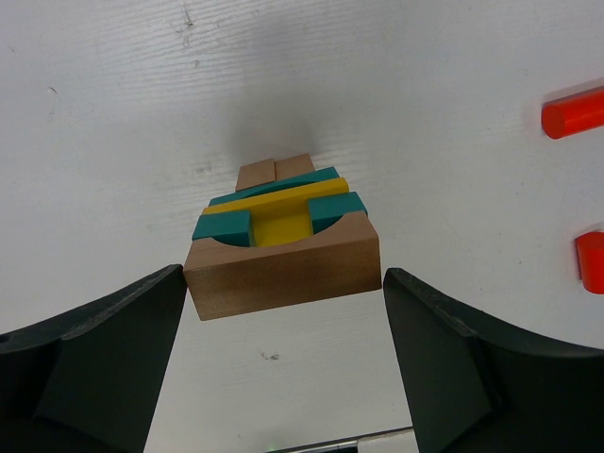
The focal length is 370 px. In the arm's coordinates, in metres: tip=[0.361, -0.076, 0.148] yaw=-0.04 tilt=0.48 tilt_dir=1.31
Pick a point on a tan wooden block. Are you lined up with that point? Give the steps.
Tan wooden block: pixel (231, 280)
Spot straight below the gripper: (284, 274)
Offset right in the picture ~ -0.021 m
Offset up in the picture ~ 0.002 m
Picture right, in the arm's axes = (cos(yaw), sin(yaw)) = (cos(-0.04), sin(-0.04)) = (0.999, -0.040)
Picture up, in the arm's axes = (-sin(yaw), cos(yaw)) = (0.040, 0.999)
Move = offset right * picture right + offset up * picture up = -0.021 * (0.999, -0.040) + 0.002 * (0.040, 0.999) = (-0.021, 0.003) m
Goal = tip + move = (0.361, -0.076) + (-0.021, 0.003) = (0.340, -0.073) m
Distance to move = sqrt((-0.021)**2 + 0.003**2) = 0.021 m
Lined up (within 0.02 m)? 0.021 >= 0.02, so no
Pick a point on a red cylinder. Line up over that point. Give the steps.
Red cylinder: pixel (578, 113)
Spot straight below the gripper: (284, 274)
Offset right in the picture ~ 0.199 m
Offset up in the picture ~ 0.052 m
Picture right, in the arm's axes = (cos(yaw), sin(yaw)) = (cos(-0.04), sin(-0.04)) = (0.999, -0.040)
Picture up, in the arm's axes = (-sin(yaw), cos(yaw)) = (0.040, 0.999)
Move = offset right * picture right + offset up * picture up = 0.199 * (0.999, -0.040) + 0.052 * (0.040, 0.999) = (0.201, 0.044) m
Goal = tip + move = (0.361, -0.076) + (0.201, 0.044) = (0.562, -0.032) m
Distance to move = sqrt(0.201**2 + 0.044**2) = 0.206 m
Lined up to begin with (within 0.02 m)? 0.206 >= 0.02, so no
